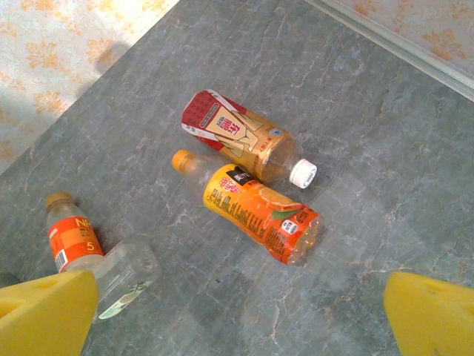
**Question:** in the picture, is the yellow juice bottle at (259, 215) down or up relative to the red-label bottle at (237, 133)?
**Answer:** down

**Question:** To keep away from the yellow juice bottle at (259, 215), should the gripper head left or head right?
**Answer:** left

